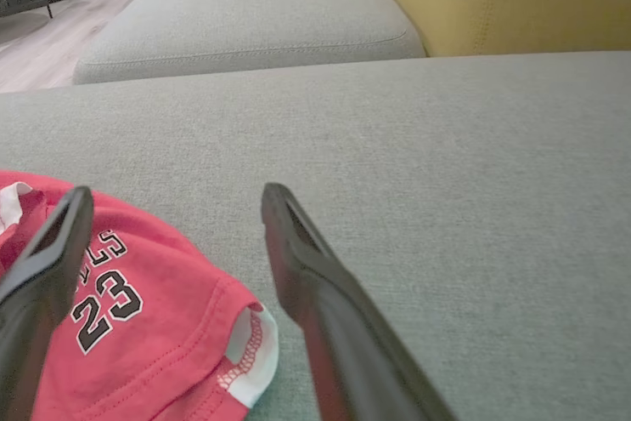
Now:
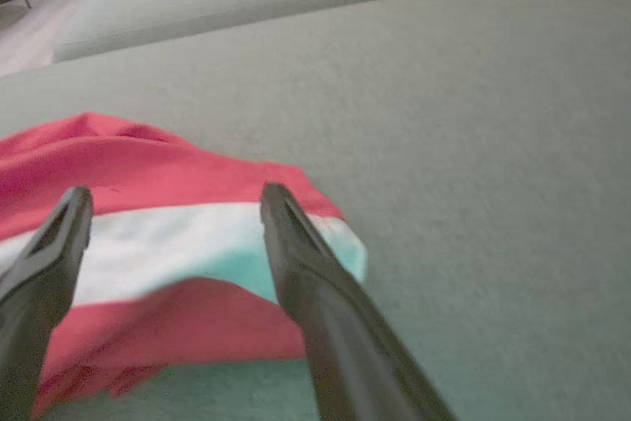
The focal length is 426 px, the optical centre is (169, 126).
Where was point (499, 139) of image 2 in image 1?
[534, 230]
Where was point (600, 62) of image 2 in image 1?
out of view
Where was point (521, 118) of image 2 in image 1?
[556, 209]
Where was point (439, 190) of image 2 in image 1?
[472, 278]
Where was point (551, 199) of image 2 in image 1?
[586, 302]
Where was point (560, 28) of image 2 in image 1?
[596, 115]
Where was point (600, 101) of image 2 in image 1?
out of view
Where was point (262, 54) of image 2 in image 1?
[291, 105]
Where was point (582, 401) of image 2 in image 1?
out of view
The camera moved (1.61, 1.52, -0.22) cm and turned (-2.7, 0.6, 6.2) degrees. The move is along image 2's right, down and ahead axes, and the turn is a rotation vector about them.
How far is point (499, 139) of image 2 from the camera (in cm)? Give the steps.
Match in image 1: (534, 230)
Lens distortion: too large to triangulate
Estimated depth ≈ 21.1 cm
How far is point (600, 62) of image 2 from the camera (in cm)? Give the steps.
Match in image 1: out of view, so can't triangulate
Estimated depth ≈ 23.8 cm
